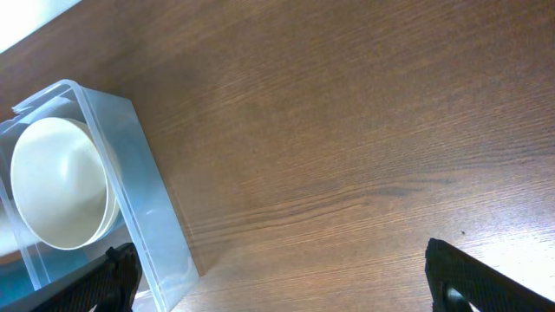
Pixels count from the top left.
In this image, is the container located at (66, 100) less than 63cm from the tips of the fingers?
yes

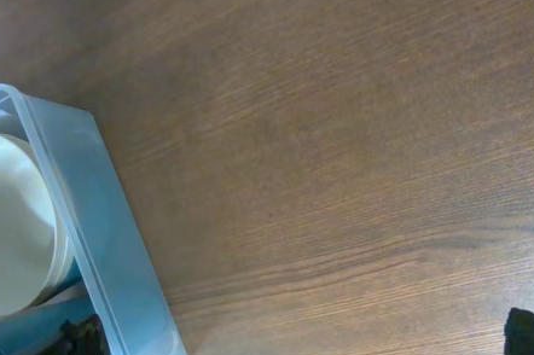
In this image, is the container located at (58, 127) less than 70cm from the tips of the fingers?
yes

